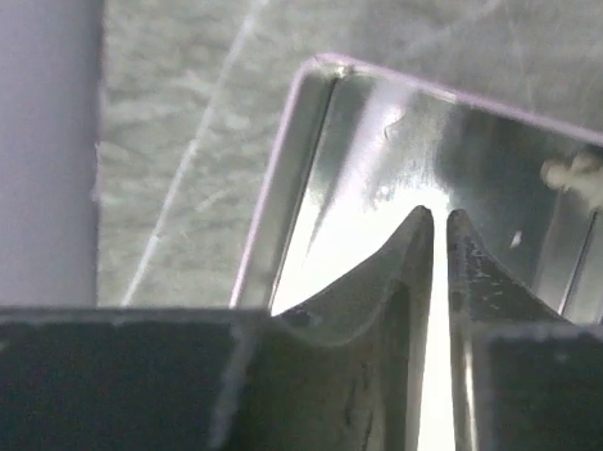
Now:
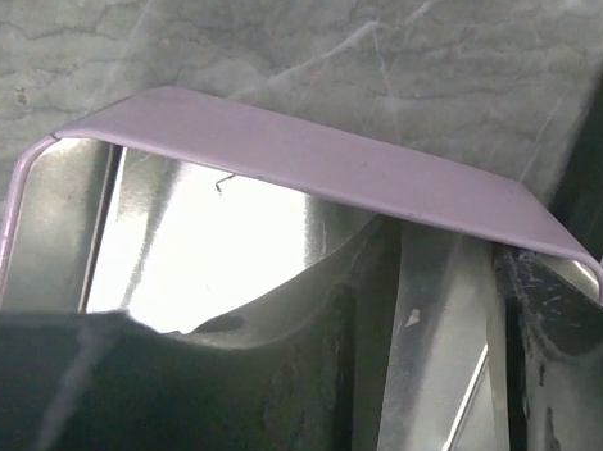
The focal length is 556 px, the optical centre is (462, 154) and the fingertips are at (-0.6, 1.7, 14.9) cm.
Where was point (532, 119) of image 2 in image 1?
out of view
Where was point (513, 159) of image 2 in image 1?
out of view
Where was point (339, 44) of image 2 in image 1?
[482, 8]
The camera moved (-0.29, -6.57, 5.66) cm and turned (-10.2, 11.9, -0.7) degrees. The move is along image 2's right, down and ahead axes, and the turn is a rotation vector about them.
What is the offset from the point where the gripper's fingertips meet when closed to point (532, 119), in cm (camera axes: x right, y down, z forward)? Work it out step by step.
Same point in image 1: out of view, so can't triangulate
Depth ≈ 15.9 cm
Right of the camera = (x - centre x) × depth / focal length = (532 - 462) × 15.9 / 556 = 2.0 cm
Down from the camera = (y - centre y) × depth / focal length = (119 - 154) × 15.9 / 556 = -1.0 cm
From the fingertips = (right, down, depth) - fingertips = (2.0, -1.0, 15.9) - (-0.6, 1.7, 14.9) = (2.6, -2.7, 1.0) cm
Would closing now pinch that exact spot? no
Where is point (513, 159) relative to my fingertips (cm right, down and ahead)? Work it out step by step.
Same point in image 1: out of view, so can't triangulate
Depth ≈ 16.1 cm
Right of the camera = (x - centre x) × depth / focal length = (513 - 462) × 16.1 / 556 = 1.5 cm
Down from the camera = (y - centre y) × depth / focal length = (159 - 154) × 16.1 / 556 = 0.1 cm
From the fingertips = (right, down, depth) - fingertips = (1.5, 0.1, 16.1) - (-0.6, 1.7, 14.9) = (2.1, -1.6, 1.2) cm
Would closing now pinch that exact spot? no
